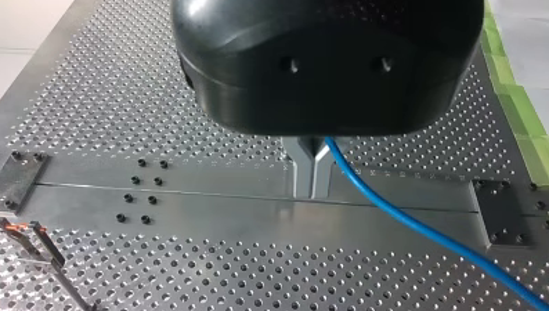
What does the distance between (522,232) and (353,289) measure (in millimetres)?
225

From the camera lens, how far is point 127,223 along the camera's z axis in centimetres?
51.5

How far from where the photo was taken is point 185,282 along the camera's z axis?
46.8cm

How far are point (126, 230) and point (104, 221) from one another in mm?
32

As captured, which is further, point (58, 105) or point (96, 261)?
point (58, 105)

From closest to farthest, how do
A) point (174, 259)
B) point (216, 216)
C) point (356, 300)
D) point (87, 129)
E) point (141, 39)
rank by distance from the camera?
point (356, 300) → point (174, 259) → point (216, 216) → point (87, 129) → point (141, 39)

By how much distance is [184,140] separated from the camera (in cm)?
61.0

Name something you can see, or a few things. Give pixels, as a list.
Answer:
- cable (412, 220)
- orange-tipped clip post (32, 242)

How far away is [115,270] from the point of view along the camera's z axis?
473 millimetres

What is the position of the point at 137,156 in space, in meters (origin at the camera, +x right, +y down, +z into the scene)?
(-0.190, 0.002, 0.587)

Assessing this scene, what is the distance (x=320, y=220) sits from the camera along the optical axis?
519 millimetres

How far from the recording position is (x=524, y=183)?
0.561 meters

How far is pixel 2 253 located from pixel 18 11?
146.3 cm

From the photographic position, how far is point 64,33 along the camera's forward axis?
787 millimetres

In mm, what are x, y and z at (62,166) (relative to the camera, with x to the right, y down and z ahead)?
(-286, 15, 574)

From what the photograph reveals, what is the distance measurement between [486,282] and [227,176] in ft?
1.107

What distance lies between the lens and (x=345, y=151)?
0.599 metres

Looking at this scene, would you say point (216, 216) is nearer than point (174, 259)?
No
